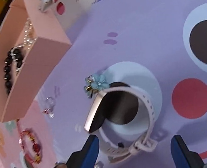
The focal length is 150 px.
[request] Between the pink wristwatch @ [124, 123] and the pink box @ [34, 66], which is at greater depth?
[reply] Looks like the pink box.
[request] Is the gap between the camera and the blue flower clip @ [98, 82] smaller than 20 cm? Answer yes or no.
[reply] Yes.
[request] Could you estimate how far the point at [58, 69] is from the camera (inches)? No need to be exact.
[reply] I'd say 7 in.
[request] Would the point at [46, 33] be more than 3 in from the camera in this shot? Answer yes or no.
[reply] Yes.
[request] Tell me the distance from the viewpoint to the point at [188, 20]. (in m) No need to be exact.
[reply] Looks like 0.11 m.
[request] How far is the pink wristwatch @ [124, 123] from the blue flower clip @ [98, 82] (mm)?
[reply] They're about 46 mm apart.
